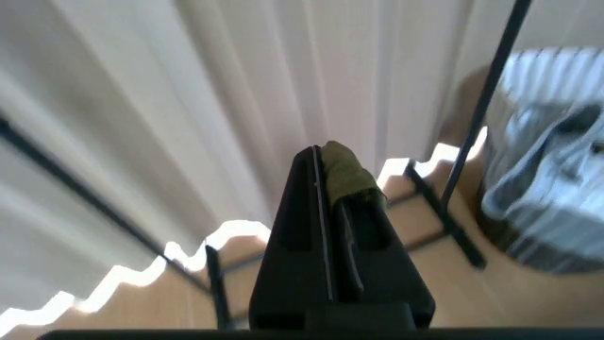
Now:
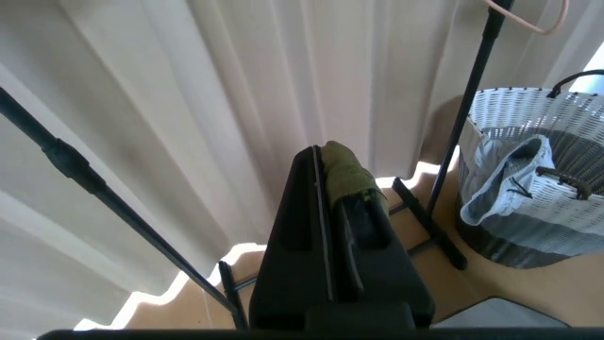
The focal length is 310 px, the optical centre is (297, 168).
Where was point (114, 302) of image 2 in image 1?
[91, 280]
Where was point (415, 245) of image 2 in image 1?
[427, 238]
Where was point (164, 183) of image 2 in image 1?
[130, 147]
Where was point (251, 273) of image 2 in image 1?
[240, 256]
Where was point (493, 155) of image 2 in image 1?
[530, 128]
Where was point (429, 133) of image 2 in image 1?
[451, 109]
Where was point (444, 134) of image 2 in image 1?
[467, 111]
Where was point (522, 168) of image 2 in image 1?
[571, 143]
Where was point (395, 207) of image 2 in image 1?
[406, 195]
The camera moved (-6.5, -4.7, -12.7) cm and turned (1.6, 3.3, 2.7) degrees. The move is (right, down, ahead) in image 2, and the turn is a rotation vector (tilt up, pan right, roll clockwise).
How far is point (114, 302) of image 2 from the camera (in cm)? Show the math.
In image 1: (91, 280)
Lens distortion: small
With the camera's turn undone = (91, 280) rotated by (-1.6, -3.3, -2.7) degrees = (68, 305)
Parallax in x = 68 - 114 = -46 px
Pixels from centre = 68 - 297 = -229 px
Depth = (focal length · move right - pixels from centre · move ahead) / parallax = (310 · (-6.5) - (-229) · (-12.7)) / (-46) = (-2015 - 2908.3) / (-46) = -4923.3 / (-46) = 107.0 cm
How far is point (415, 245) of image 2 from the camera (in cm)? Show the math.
In image 1: (427, 238)
Lens distortion: small
With the camera's turn undone = (427, 238) rotated by (-1.6, -3.3, -2.7) degrees = (411, 240)
Parallax in y = 240 - 245 = -5 px, too small to triangulate
Depth ≈ 107.4 cm
